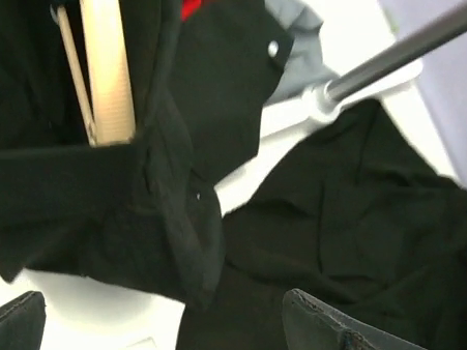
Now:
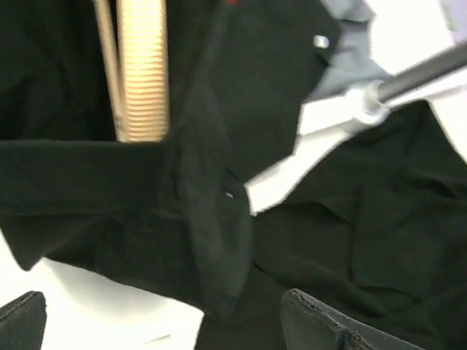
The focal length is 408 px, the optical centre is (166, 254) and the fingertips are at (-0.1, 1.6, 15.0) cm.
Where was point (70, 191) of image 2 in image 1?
[46, 198]
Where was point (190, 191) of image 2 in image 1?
[161, 187]
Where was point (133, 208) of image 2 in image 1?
[110, 206]
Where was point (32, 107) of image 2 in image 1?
[1, 125]
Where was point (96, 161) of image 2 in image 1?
[71, 164]
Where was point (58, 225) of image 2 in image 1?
[37, 232]
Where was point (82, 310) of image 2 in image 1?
[65, 320]
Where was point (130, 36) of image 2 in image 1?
[94, 51]
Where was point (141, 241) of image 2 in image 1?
[120, 239]
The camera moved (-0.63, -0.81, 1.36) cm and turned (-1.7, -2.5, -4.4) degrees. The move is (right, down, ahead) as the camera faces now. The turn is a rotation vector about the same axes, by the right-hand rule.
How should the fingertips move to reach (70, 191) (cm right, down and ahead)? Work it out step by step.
In image 1: (46, 198)
Lens distortion: small
With the camera's turn undone = (46, 198) rotated by (1.7, 2.5, 4.4) degrees = (70, 178)
Parallax in y = 178 - 191 = -13 px
Pixels from centre = 178 - 254 = -76 px
Depth = (focal length · move down - pixels from centre · move ahead) / parallax = (408 · (-0.81) - (-76) · 1.36) / (-13) = (-330.48 - (-103.36)) / (-13) = -227.12 / (-13) = 17.5 cm
Right of the camera = (x - centre x) · depth / focal length = (70 - 166) · 17.5 / 408 = -4.1 cm
Down from the camera = (y - centre y) · depth / focal length = (191 - 254) · 17.5 / 408 = -2.7 cm
Offset = (right, down, depth) - fingertips = (-4.1, -2.7, 17.5) - (-0.1, 1.6, 15.0) = (-4.0, -4.3, 2.5) cm
If I closed now, would that point be between the fingertips? no
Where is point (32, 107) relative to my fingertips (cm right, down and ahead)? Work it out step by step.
In image 1: (1, 125)
Lens distortion: small
With the camera's turn undone = (1, 125) rotated by (1.7, 2.5, 4.4) degrees = (30, 102)
Parallax in y = 102 - 107 = -5 px, too small to triangulate
Estimated depth ≈ 29.4 cm
Right of the camera = (x - centre x) · depth / focal length = (32 - 166) · 29.4 / 408 = -9.7 cm
Down from the camera = (y - centre y) · depth / focal length = (107 - 254) · 29.4 / 408 = -10.6 cm
Offset = (right, down, depth) - fingertips = (-9.7, -10.6, 29.4) - (-0.1, 1.6, 15.0) = (-9.6, -12.2, 14.4) cm
If I closed now, would that point be between the fingertips? no
